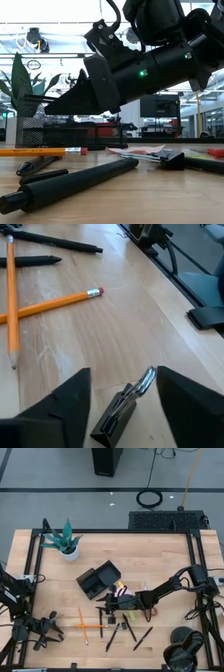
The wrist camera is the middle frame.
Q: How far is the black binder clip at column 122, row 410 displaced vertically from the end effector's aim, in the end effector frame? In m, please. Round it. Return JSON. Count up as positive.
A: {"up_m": -0.02}
